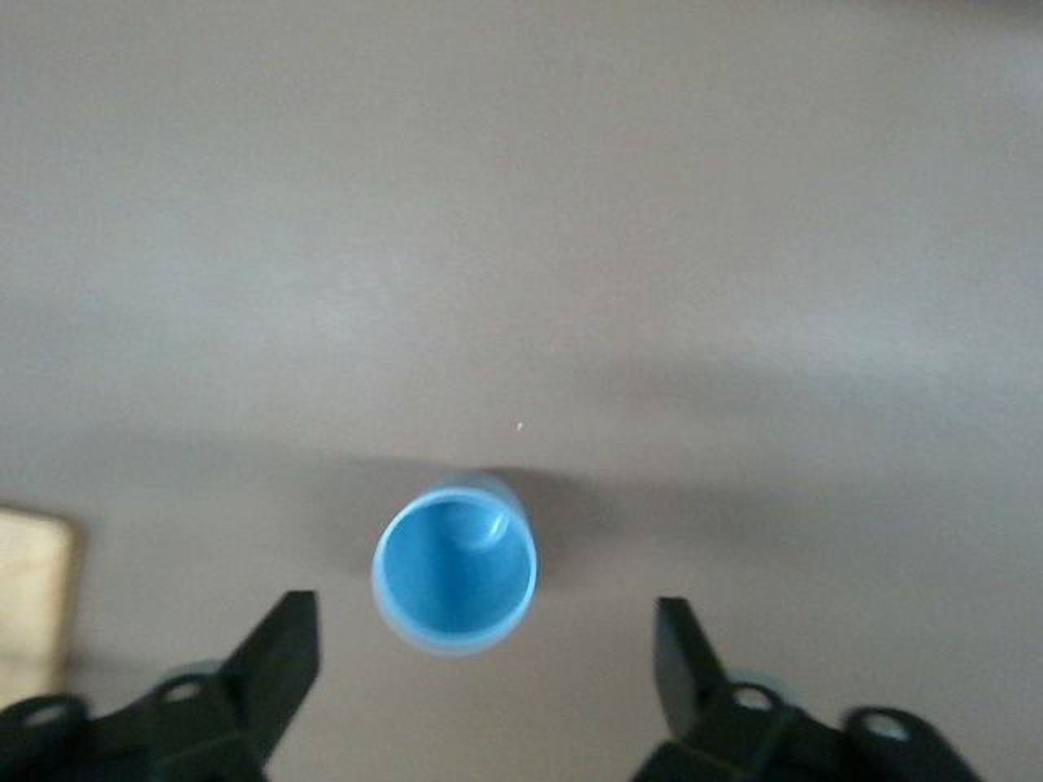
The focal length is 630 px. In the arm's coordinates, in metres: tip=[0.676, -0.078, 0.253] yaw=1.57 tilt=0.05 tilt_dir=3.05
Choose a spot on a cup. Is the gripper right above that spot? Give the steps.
Cup: pixel (453, 571)
Where the gripper would land: (509, 479)
Gap right in the picture: about -0.036 m
Gap up in the picture: about -0.054 m
Picture right, in the arm's axes = (cos(yaw), sin(yaw)) = (cos(1.57), sin(1.57)) = (0.001, 1.000)
Picture up, in the arm's axes = (-sin(yaw), cos(yaw)) = (-1.000, 0.001)
Move = gap right * picture right + gap up * picture up = -0.036 * (0.001, 1.000) + (-0.054) * (-1.000, 0.001) = (0.054, -0.036) m
New position = tip + move = (0.676, -0.078) + (0.054, -0.036) = (0.730, -0.114) m
Distance to move = sqrt(0.054^2 + (-0.036)^2) = 0.065 m
Lined up (within 0.02 m)? 0.065 >= 0.02, so no
